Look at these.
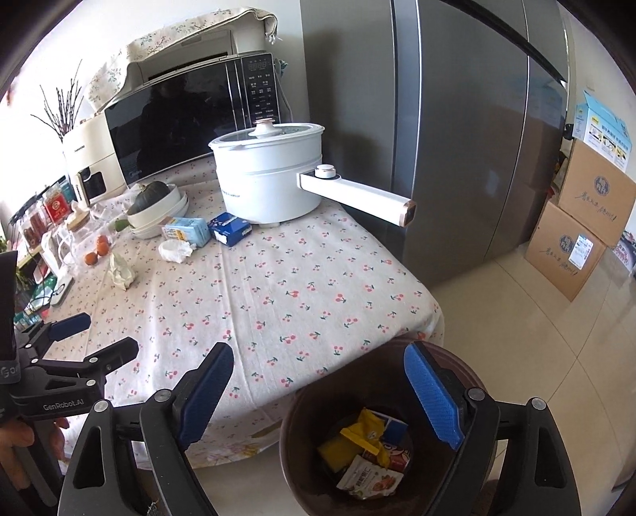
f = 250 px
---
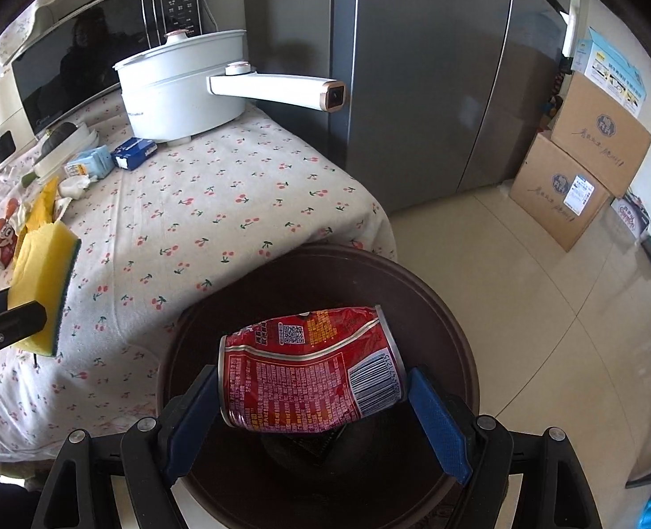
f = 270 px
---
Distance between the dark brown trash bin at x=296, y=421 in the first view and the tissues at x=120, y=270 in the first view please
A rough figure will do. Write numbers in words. forty centimetres
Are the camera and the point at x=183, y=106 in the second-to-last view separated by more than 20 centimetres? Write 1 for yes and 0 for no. 1
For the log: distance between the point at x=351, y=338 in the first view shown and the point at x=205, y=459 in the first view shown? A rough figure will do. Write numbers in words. thirty-four centimetres
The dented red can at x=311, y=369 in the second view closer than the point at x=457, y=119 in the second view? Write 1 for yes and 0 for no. 1
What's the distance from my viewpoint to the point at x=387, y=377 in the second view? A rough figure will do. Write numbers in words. ten centimetres
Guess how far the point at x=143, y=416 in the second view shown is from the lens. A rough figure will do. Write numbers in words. twenty-five centimetres
